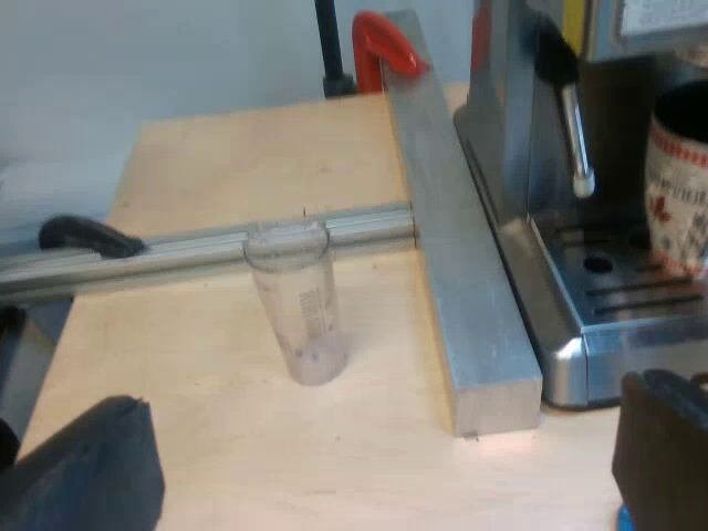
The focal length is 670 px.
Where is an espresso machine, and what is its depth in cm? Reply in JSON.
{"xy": [509, 111], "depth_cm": 43.4}
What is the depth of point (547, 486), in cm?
38.1
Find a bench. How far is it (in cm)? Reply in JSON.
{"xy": [221, 177], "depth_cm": 67.5}
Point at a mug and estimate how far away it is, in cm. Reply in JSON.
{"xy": [680, 184], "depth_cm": 36.4}
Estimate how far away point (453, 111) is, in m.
0.68
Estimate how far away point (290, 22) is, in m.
1.04
